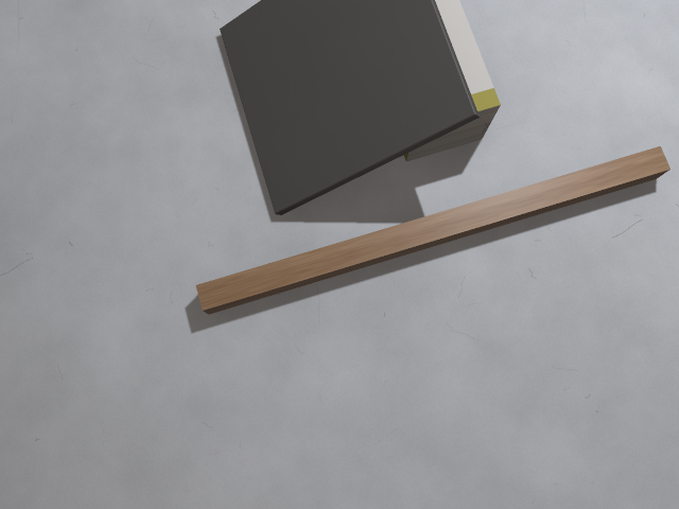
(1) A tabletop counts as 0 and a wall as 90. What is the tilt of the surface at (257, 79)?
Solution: About 31°.
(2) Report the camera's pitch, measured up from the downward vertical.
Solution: About 12°.
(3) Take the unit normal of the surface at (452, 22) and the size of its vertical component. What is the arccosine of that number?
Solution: About 0°.
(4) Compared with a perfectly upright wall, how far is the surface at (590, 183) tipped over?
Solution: About 90°.
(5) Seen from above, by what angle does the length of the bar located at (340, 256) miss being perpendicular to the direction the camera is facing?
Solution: About 17°.
